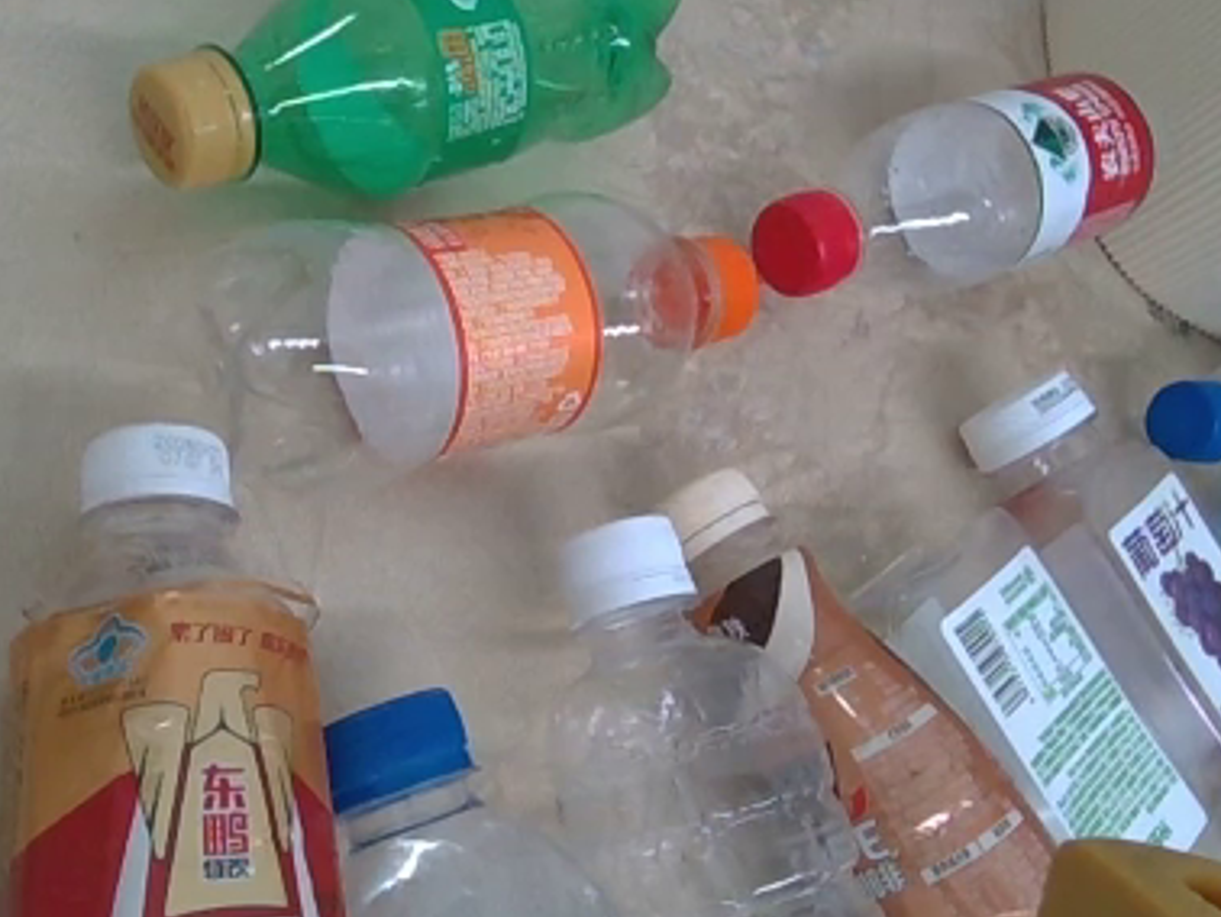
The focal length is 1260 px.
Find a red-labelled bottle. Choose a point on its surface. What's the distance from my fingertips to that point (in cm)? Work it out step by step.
Where the fingertips would meet: pixel (498, 903), depth: about 9.4 cm
Red-labelled bottle: pixel (176, 886), depth: about 20.5 cm
Forward = object depth - fingertip depth = 20.5 - 9.4 = 11.1 cm
Right of the fingertips: about -5.2 cm
Down from the fingertips: about 3.8 cm
Straight-line distance = sqrt(forward^2 + right^2 + down^2) = sqrt(11.1^2 + (-5.2)^2 + 3.8^2) = 12.8 cm
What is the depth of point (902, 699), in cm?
30.9
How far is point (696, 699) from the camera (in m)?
0.28
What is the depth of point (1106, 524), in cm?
38.8
